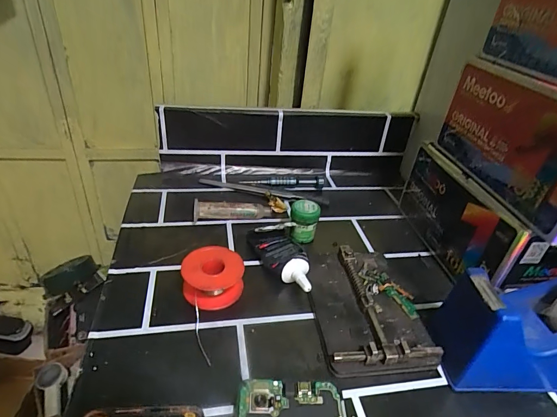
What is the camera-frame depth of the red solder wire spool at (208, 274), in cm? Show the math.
Edges: (212, 245), (212, 310)
Real size across the view: about 5.8 cm
Apparent size = 310 - 245 = 65 px
Focal length: about 360 px
Distance = focal length * real size / apparent size = 360 * 5.8 / 65 = 32.1 cm
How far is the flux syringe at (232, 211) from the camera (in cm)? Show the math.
Edges: (193, 210), (271, 210)
Real size across the view: about 8.9 cm
Apparent size = 271 - 193 = 78 px
Distance = focal length * real size / apparent size = 360 * 8.9 / 78 = 41.1 cm
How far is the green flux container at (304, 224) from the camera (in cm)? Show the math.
Edges: (305, 199), (305, 244)
Real size across the view: about 4.8 cm
Apparent size = 244 - 199 = 45 px
Distance = focal length * real size / apparent size = 360 * 4.8 / 45 = 38.4 cm
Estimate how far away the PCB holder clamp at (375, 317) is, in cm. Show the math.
Edges: (322, 349), (442, 349)
Real size across the view: about 10.7 cm
Apparent size = 442 - 322 = 120 px
Distance = focal length * real size / apparent size = 360 * 10.7 / 120 = 32.1 cm
